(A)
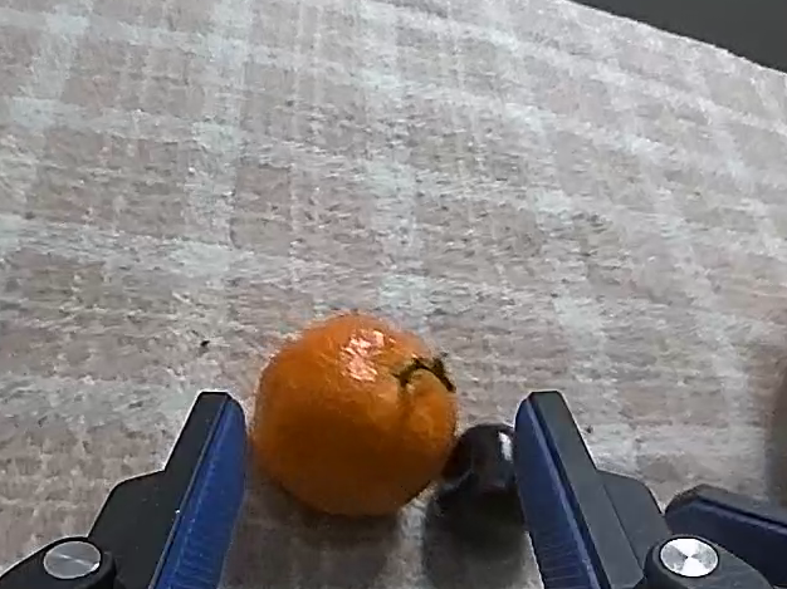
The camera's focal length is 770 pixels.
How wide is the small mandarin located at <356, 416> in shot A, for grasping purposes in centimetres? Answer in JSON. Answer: {"result_cm": 3.7}
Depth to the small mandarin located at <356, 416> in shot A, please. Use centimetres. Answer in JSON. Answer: {"result_cm": 12.5}
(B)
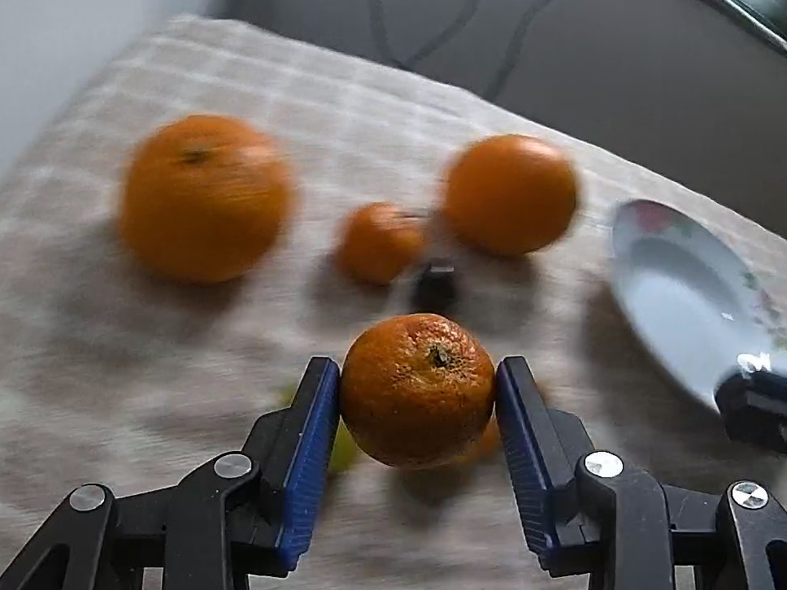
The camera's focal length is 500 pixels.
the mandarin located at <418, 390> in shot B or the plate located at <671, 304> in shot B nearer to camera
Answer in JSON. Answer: {"result": "mandarin"}
